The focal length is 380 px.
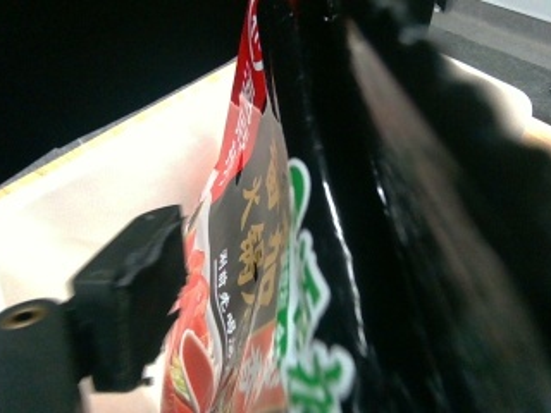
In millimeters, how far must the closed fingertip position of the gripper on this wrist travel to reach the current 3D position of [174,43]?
983

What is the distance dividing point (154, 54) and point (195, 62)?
0.106 meters

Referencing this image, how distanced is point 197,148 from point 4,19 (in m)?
0.882

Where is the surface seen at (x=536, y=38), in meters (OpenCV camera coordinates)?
(0.924, -0.595, 1.282)

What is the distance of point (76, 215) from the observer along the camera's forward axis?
197mm

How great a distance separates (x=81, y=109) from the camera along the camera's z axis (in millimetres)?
1041

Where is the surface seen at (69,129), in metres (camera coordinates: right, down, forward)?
(-0.577, -0.216, 1.068)

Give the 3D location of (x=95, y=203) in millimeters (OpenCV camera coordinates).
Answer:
(-95, -1, 200)

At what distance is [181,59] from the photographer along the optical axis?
99.6 cm

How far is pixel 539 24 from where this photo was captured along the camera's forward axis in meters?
1.287

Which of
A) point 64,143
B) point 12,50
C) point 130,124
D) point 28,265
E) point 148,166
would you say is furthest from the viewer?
point 64,143

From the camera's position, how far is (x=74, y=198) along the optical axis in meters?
0.190

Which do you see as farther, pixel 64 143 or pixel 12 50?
pixel 64 143

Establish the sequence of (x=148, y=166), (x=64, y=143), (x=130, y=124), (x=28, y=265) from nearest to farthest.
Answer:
1. (x=28, y=265)
2. (x=148, y=166)
3. (x=130, y=124)
4. (x=64, y=143)

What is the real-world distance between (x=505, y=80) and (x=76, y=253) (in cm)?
143.1

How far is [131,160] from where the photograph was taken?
198 millimetres

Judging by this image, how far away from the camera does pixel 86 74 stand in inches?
38.51

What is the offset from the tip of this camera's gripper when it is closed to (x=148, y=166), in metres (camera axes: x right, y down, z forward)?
(-0.082, -0.029, 0.096)

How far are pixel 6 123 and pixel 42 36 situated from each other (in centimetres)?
23.9

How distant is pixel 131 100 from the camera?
3.497ft

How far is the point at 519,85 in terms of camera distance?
3.967ft

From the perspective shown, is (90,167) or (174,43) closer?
(90,167)

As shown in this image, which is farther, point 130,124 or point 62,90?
point 62,90

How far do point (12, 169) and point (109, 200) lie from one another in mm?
1053

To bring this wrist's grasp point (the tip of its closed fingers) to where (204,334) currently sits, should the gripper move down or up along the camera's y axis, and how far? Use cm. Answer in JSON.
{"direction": "down", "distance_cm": 3.9}

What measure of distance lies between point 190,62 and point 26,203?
925mm
